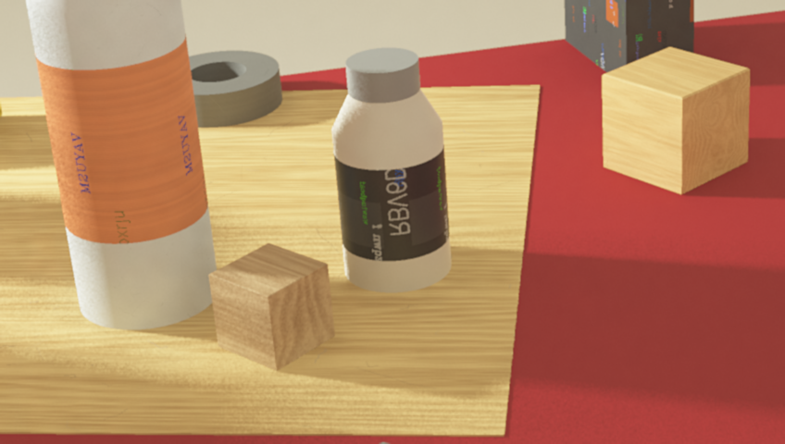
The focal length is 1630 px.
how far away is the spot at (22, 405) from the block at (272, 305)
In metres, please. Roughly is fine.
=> Somewhere around 0.10 m.
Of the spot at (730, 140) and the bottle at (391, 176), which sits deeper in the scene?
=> That's the spot at (730, 140).
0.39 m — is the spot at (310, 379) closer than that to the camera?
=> no
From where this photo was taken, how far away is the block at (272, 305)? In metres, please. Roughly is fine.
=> 0.63 m from the camera.
